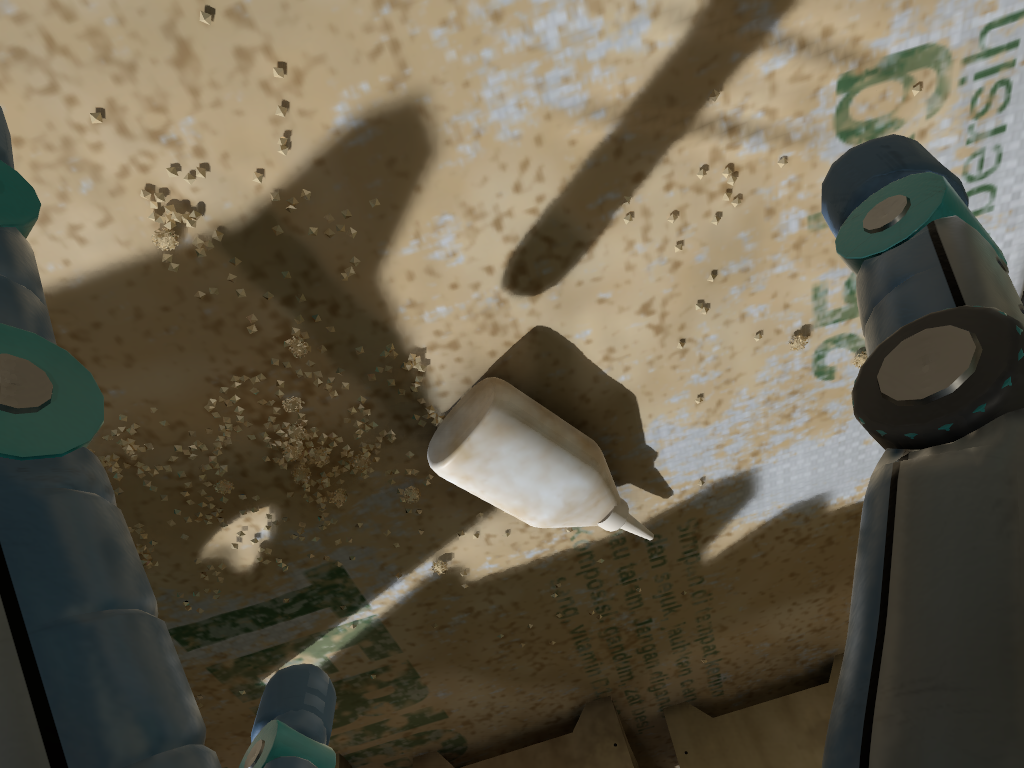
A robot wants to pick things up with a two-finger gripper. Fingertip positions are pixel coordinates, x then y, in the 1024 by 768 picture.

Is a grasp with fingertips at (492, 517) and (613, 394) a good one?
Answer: Yes

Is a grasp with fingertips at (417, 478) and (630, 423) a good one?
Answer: Yes

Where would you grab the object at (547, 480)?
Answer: [[507, 518], [624, 413]]

